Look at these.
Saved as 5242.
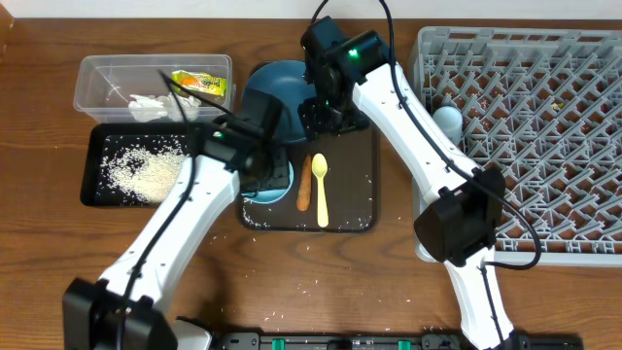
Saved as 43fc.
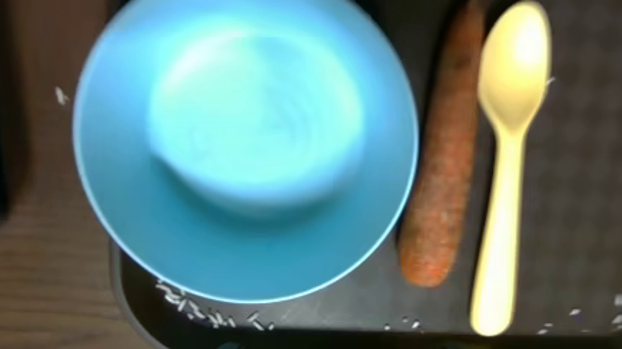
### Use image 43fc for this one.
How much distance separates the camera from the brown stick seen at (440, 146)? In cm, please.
20 centimetres

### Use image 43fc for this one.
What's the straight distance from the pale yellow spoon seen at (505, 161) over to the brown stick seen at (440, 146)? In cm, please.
4 centimetres

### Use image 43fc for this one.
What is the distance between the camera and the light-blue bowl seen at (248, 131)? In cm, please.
21 centimetres

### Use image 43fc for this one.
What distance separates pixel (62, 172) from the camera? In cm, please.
21 centimetres

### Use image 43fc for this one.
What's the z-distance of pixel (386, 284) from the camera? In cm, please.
23 centimetres

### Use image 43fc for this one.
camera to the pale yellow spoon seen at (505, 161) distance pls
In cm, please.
21 centimetres

